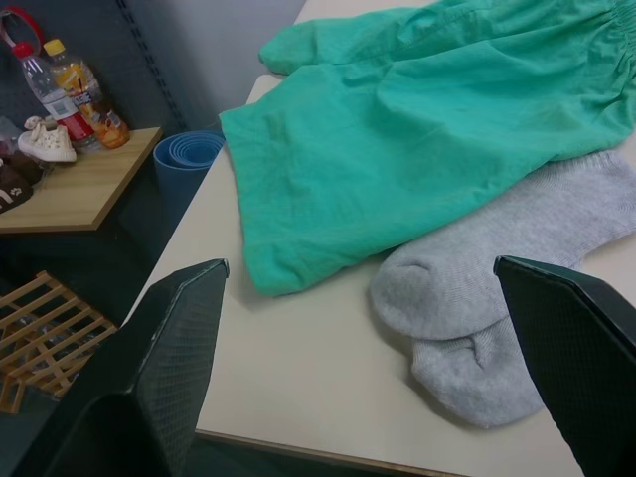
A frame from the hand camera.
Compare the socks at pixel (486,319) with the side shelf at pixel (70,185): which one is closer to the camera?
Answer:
Should be the socks.
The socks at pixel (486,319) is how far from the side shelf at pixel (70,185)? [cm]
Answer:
roughly 93.6cm
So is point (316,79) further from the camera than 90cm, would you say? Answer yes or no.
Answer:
No
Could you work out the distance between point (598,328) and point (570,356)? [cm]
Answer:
That's roughly 1.1cm.
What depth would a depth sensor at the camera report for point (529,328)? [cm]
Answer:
Point (529,328) sits about 8.8cm away.
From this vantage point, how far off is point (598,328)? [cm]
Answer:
I'd estimate 6.5cm.
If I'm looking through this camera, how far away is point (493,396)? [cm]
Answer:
The camera is 15.7cm from point (493,396).
